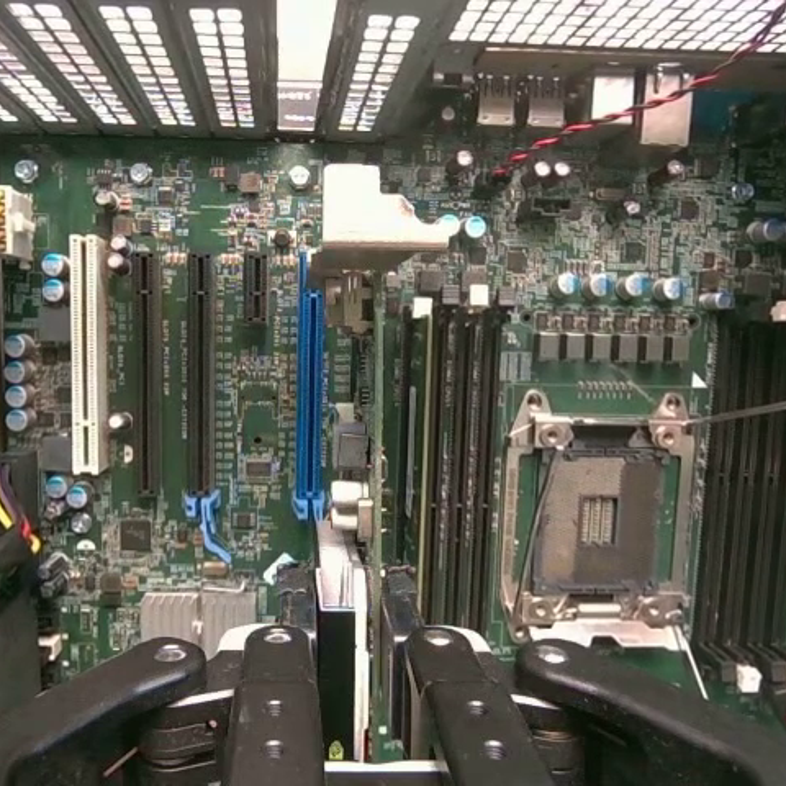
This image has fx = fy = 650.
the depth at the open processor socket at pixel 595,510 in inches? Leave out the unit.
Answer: 10.0
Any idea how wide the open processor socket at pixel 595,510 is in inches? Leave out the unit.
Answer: 3.0
